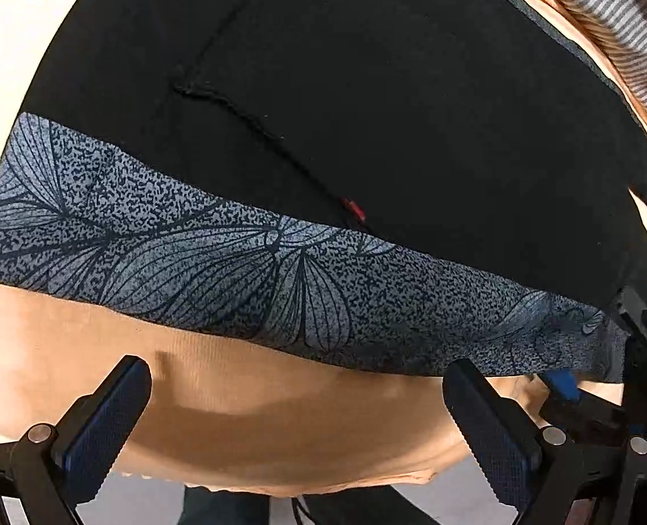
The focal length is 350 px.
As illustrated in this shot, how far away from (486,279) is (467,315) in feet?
0.070

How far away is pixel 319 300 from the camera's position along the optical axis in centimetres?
11.6

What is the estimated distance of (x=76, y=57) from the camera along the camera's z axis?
9.0cm

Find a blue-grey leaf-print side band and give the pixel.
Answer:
(235, 268)

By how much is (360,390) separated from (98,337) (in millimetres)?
118

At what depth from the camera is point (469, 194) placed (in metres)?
0.151

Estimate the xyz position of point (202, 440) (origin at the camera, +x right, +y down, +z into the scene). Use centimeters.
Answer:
(-5.5, 8.4, 14.2)

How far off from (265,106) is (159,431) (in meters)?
0.144

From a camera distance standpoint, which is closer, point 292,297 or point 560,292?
point 292,297

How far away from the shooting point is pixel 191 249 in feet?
0.341

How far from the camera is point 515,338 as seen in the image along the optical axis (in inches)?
6.45

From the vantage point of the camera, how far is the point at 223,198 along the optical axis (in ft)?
0.363

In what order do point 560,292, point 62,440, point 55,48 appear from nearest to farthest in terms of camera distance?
1. point 62,440
2. point 55,48
3. point 560,292

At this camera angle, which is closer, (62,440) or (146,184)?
(62,440)

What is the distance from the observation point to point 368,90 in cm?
13.4

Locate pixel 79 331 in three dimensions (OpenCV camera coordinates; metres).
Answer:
(-0.091, 0.027, 0.108)

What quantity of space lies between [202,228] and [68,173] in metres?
0.050

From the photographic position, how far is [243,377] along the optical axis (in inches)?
5.41
